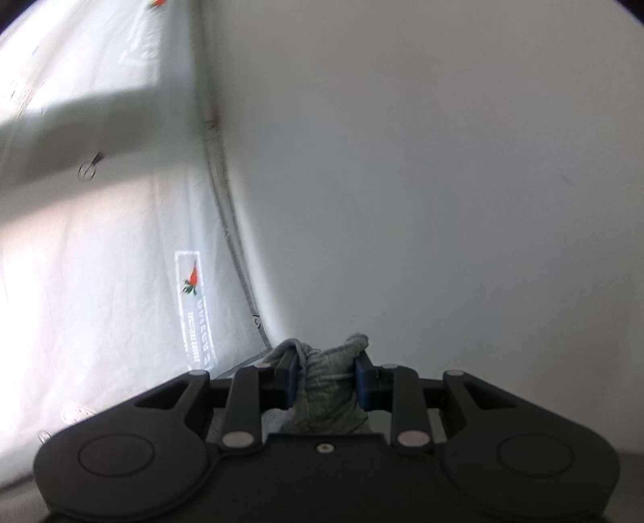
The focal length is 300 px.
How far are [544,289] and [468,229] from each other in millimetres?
92

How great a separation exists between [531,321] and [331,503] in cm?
27.5

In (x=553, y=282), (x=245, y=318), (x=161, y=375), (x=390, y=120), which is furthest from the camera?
(x=245, y=318)

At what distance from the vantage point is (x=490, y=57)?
175 mm

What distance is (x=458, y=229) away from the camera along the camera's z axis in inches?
10.46

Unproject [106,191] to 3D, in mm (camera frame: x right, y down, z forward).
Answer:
(-350, -142, 366)

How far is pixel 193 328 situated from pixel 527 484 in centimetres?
54.8

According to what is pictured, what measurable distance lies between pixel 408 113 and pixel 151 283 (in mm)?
451

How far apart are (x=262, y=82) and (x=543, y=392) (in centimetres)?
53.6

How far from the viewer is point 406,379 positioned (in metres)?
0.087

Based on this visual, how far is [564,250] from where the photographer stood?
0.645ft

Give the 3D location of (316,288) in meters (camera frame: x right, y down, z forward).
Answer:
(-0.018, 0.011, 0.444)

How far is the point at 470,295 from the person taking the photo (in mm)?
279

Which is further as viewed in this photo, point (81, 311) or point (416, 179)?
point (81, 311)

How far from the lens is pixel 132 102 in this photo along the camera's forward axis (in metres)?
0.357

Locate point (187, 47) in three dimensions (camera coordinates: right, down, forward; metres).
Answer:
(-0.260, -0.430, 0.384)

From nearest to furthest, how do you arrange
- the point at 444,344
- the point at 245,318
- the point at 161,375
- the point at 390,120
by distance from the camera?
the point at 390,120 < the point at 444,344 < the point at 161,375 < the point at 245,318

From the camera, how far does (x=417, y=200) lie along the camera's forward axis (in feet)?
0.939

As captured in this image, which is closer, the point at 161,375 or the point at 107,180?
the point at 107,180

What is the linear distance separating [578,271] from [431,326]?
0.578 feet

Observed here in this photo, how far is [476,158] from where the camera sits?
0.742ft

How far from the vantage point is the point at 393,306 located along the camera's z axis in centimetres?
35.7

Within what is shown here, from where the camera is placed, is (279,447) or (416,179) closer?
(279,447)
